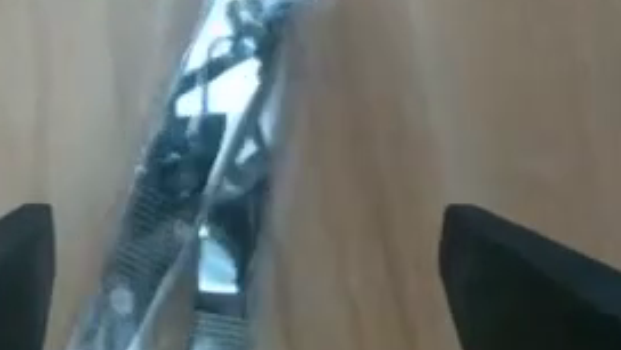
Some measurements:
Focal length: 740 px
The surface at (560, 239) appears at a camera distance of 0.138 metres.
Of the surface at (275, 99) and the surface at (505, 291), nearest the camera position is the surface at (505, 291).
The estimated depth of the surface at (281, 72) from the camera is 0.136 metres.
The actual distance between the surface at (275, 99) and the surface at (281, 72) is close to 0.005 metres.
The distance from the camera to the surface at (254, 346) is 0.136 metres.
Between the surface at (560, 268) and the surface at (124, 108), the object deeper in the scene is the surface at (124, 108).
